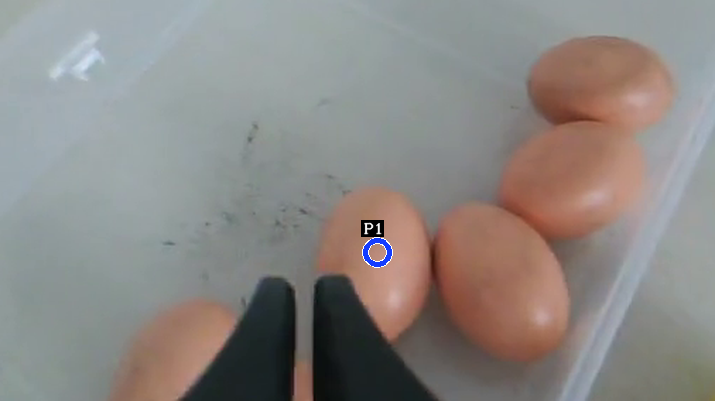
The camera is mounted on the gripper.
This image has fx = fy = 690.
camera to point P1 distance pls Estimated at 9.6 inches.
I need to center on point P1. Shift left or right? Right, that's it.
